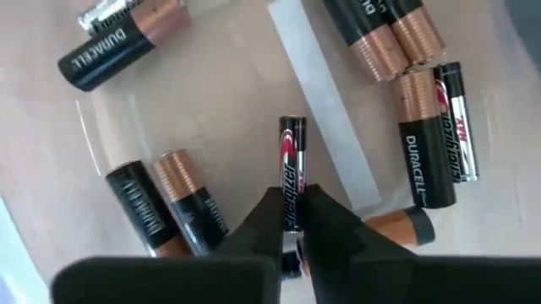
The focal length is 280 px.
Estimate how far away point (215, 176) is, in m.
0.10
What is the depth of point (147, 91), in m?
0.10
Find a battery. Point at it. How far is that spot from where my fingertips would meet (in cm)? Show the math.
Where the fingertips would meet: at (295, 200), depth ~ 10.9 cm
Battery: at (448, 71), depth ~ 8.7 cm
Ahead = object depth - fingertip depth = 8.7 - 10.9 = -2.2 cm
Right of the fingertips ~ 4.7 cm
Down from the fingertips ~ -4.5 cm
Straight-line distance = sqrt(ahead**2 + right**2 + down**2) = sqrt((-2.2)**2 + 4.7**2 + (-4.5)**2) = 6.9 cm
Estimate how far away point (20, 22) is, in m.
0.10
